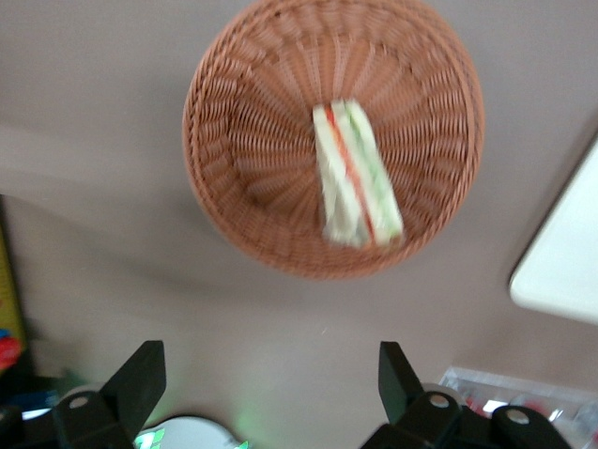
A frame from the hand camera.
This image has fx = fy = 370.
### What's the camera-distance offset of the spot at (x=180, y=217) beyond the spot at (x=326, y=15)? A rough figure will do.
0.13 m

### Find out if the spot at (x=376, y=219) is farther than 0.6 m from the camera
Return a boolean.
false

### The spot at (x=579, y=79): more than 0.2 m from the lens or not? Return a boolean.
true

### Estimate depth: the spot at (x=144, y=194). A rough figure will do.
0.45 m

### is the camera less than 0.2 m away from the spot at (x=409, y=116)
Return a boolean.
false

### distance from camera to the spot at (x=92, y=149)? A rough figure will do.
0.42 m

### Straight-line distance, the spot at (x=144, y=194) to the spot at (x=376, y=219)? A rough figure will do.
0.29 m

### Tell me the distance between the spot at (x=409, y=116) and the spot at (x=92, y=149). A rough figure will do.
0.36 m

